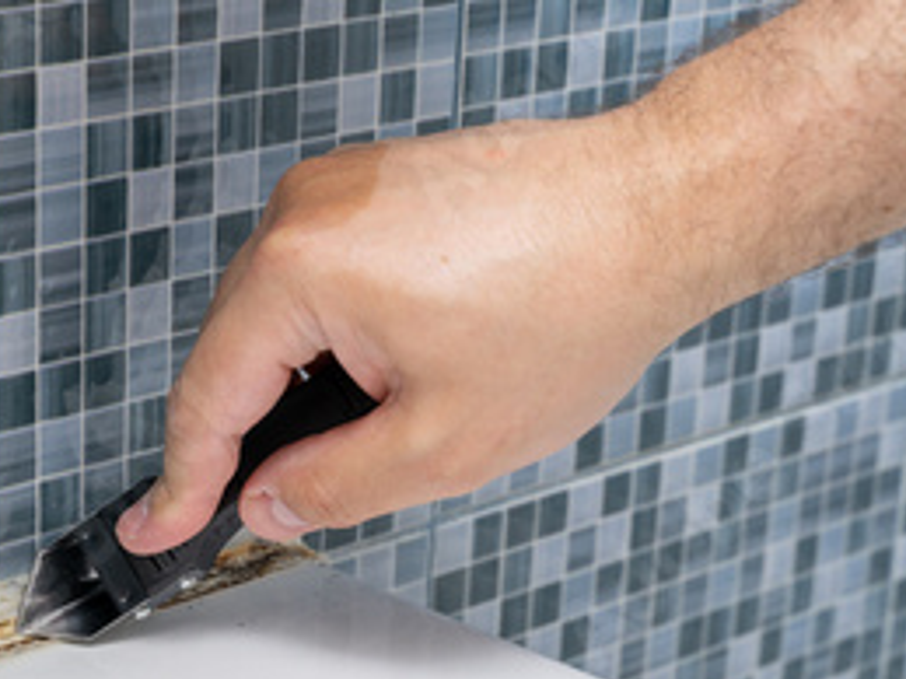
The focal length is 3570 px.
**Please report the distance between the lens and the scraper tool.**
99.2 cm.

